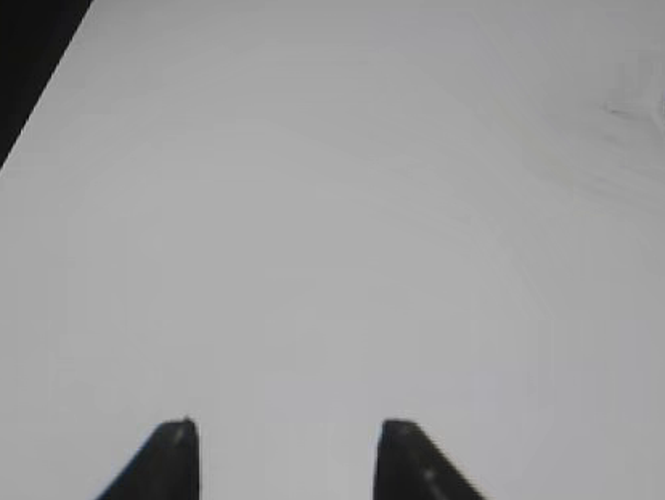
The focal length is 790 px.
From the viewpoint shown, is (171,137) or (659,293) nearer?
(659,293)

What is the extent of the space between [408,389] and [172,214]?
0.17 metres

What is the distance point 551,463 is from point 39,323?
0.25m

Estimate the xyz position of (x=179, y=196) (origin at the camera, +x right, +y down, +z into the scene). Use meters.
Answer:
(-0.089, -0.031, 0.452)

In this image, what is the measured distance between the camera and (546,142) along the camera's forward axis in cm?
46.5

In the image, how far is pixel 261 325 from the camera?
388mm

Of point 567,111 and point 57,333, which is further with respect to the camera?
point 567,111

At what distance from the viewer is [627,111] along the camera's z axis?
0.48 m

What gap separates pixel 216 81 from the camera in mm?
521

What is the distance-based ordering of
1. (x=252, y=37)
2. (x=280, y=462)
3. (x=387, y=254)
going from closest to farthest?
1. (x=280, y=462)
2. (x=387, y=254)
3. (x=252, y=37)

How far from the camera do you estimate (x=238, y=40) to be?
0.55 meters

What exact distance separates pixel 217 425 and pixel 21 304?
0.13m

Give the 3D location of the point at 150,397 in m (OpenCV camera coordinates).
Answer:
(-0.086, 0.070, 0.364)

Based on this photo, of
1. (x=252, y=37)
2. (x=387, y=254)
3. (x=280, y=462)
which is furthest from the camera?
(x=252, y=37)

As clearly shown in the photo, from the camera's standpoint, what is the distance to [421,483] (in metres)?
0.10

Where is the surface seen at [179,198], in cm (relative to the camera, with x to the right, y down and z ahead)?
(-8.9, -3.0, 45.1)

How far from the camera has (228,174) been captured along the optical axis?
18.17 inches

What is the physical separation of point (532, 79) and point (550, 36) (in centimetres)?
4.6

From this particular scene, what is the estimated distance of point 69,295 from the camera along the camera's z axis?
0.41 meters

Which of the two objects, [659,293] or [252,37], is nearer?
[659,293]

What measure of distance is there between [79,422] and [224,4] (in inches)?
13.52

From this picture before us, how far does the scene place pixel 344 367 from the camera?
37.1 centimetres

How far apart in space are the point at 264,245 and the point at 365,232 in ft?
0.18
